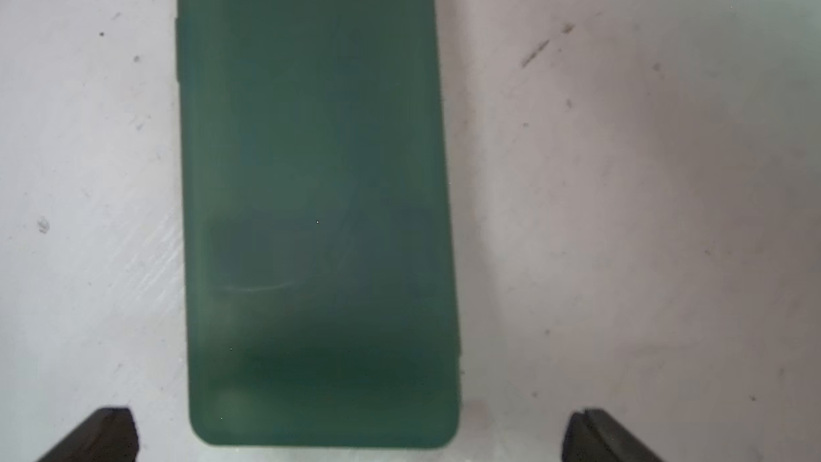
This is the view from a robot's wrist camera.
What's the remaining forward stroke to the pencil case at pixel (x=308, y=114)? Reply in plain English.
Along where the gripper points, the separation between its tips and the pencil case at pixel (x=308, y=114) is 2.2 inches.

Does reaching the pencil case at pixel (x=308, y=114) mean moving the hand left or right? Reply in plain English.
From the hand's current position, the pencil case at pixel (x=308, y=114) is to the left.

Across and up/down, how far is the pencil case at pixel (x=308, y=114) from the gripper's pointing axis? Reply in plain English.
In the gripper's own frame, pointing the fingers straight at the pencil case at pixel (x=308, y=114) calls for a shift of 0.6 inches to the left and 1.9 inches up.

